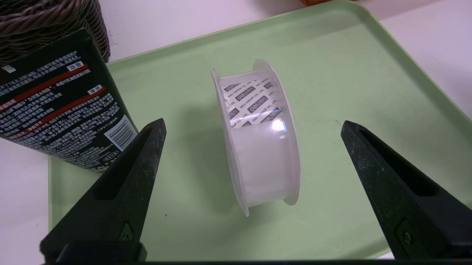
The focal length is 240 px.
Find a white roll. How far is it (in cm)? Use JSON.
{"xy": [258, 144], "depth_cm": 12.7}
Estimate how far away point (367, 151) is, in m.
0.099
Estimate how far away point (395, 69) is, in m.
0.263
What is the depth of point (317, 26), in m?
0.294
